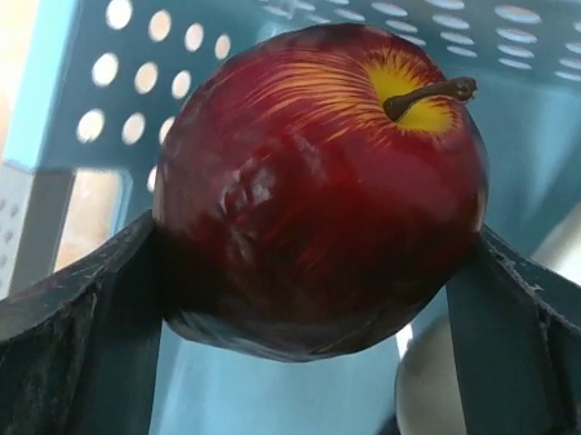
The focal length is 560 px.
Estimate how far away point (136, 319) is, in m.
0.10
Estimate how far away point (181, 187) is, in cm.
10.9
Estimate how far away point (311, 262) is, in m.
0.10
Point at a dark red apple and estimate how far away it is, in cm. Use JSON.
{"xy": [322, 192], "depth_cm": 9.8}
